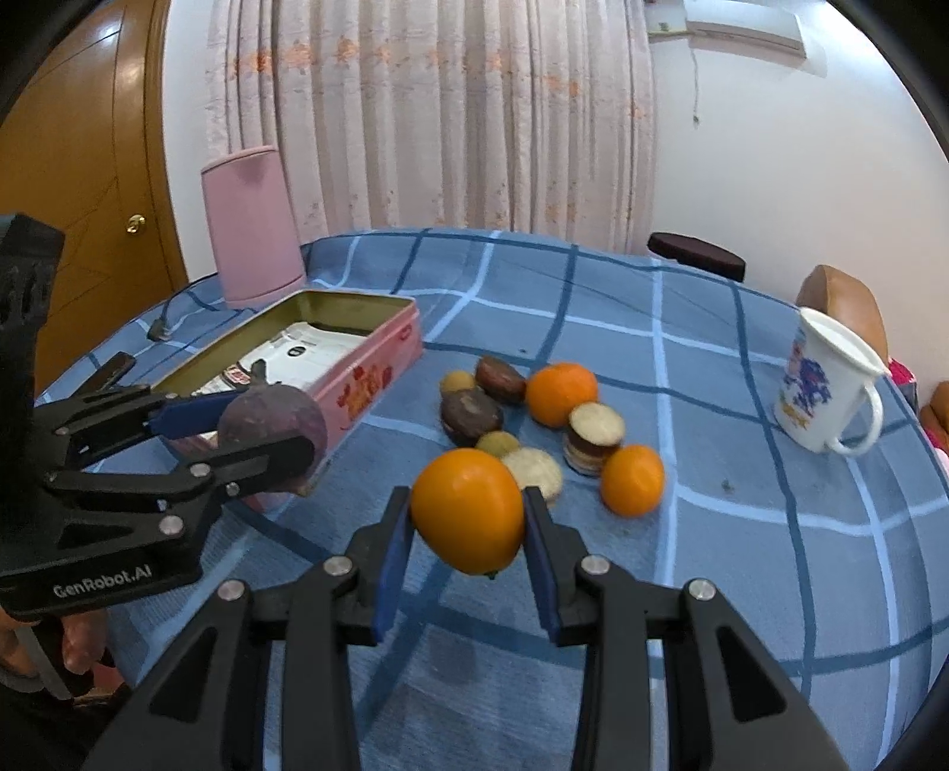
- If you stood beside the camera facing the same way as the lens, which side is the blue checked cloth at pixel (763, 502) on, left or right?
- Right
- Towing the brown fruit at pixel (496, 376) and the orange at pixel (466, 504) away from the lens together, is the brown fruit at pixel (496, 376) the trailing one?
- No
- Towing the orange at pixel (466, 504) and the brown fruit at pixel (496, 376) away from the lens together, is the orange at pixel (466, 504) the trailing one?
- Yes
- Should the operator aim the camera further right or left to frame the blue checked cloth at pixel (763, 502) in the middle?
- Right
